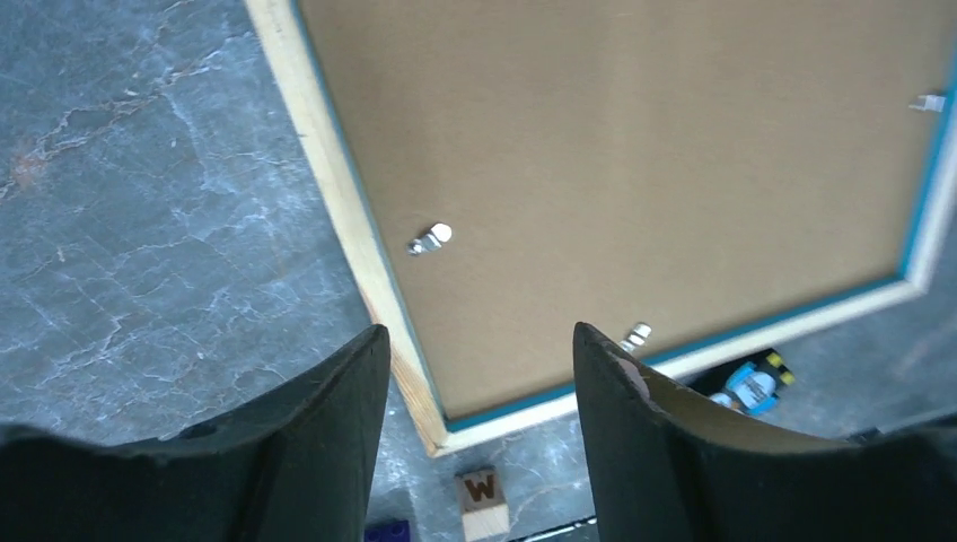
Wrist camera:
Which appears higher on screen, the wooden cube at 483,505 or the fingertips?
the fingertips
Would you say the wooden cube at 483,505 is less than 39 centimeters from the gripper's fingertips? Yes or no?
yes
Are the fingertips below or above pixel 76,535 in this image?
above
